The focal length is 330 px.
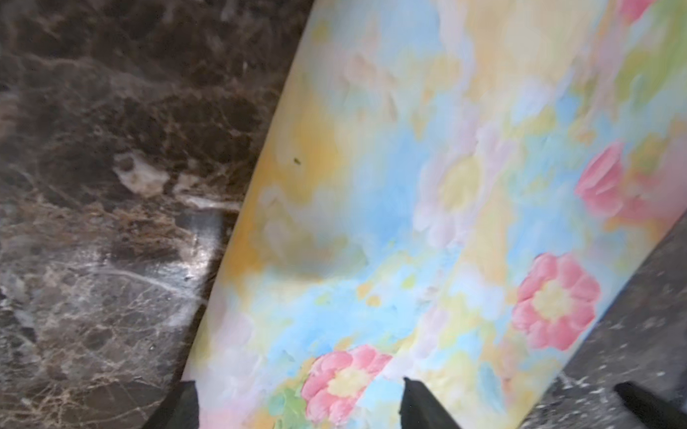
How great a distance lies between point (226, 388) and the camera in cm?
11.8

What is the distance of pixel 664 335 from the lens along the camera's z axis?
11.41 inches

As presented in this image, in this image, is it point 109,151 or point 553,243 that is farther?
point 553,243

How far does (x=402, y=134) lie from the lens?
10.8cm

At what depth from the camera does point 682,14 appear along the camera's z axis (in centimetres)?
15.2

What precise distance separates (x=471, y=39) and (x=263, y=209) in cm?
8.1

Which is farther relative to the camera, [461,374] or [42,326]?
[461,374]

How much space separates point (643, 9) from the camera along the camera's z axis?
5.60 inches

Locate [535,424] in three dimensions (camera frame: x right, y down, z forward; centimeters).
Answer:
(13.9, 14.6, 27.0)

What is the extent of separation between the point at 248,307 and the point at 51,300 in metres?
0.071

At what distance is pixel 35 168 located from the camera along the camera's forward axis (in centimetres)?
9.0

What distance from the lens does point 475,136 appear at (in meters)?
0.127

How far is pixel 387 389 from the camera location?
0.552 ft

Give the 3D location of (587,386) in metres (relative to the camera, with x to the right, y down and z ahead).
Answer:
(0.178, 0.119, 0.276)

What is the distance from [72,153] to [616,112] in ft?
0.688

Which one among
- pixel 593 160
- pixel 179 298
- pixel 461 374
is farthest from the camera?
pixel 461 374

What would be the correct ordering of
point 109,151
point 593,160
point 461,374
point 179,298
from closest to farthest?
1. point 109,151
2. point 179,298
3. point 593,160
4. point 461,374

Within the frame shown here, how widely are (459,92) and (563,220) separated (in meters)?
0.097

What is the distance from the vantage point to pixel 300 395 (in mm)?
142

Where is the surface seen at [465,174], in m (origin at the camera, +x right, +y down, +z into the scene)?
(0.045, -0.014, 0.133)

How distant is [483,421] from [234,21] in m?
0.219

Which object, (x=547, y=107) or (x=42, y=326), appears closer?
(x=42, y=326)

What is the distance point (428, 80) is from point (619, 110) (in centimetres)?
10.4
